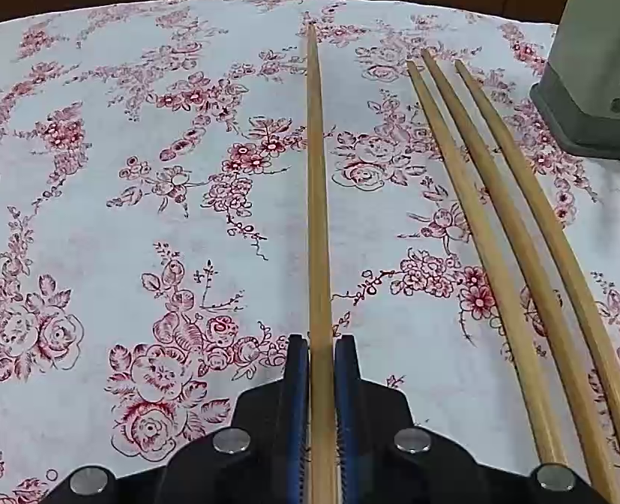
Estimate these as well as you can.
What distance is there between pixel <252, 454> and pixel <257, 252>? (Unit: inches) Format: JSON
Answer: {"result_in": 3.3}
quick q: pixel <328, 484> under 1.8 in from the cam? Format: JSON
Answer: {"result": false}
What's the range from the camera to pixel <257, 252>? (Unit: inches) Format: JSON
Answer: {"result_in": 6.0}
